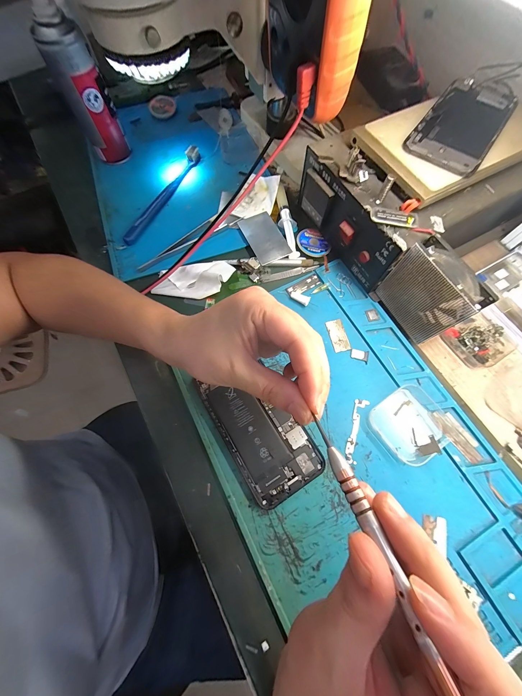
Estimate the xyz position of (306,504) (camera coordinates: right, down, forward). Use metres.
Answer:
(0.042, 0.145, 0.234)

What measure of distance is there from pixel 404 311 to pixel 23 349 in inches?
52.12

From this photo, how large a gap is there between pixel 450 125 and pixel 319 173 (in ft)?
0.42

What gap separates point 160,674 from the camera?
13.98 inches

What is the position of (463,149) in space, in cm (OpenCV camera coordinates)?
(19.4, -19.1, 24.1)

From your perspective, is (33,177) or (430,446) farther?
(33,177)

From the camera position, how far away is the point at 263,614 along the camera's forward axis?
8.12 inches

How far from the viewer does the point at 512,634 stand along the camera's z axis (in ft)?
0.66

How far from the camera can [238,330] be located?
16.4cm

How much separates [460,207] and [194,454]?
14.16 inches

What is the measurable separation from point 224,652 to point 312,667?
1.326ft

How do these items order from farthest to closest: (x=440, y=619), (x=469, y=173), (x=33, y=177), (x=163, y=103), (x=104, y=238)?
(x=33, y=177), (x=163, y=103), (x=104, y=238), (x=469, y=173), (x=440, y=619)

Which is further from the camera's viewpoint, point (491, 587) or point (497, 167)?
point (497, 167)

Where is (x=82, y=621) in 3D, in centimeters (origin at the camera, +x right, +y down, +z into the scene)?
(-16.0, 24.4, 22.4)

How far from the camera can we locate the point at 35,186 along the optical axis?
675 millimetres

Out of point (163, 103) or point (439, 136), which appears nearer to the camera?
point (439, 136)

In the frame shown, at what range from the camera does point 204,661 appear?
0.37 m

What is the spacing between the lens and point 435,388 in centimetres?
26.7

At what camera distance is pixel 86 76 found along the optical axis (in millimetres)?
295

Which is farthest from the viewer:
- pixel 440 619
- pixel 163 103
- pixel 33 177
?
pixel 33 177

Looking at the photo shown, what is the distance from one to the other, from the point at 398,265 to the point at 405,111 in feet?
0.54

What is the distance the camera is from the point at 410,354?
283 mm

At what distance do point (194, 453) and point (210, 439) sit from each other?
0.02 metres
